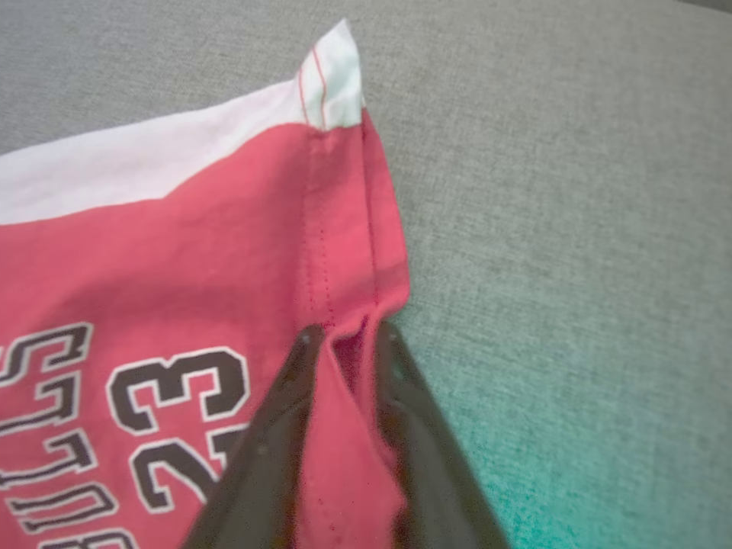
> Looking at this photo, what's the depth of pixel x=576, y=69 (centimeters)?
14.1 cm
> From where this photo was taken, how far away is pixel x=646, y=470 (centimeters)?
9.1 cm
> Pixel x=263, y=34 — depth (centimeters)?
14.9 cm
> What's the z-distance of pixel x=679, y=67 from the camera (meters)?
0.143 m
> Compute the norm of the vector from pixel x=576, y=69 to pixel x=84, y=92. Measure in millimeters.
182 mm
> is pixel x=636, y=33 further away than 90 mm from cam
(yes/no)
yes
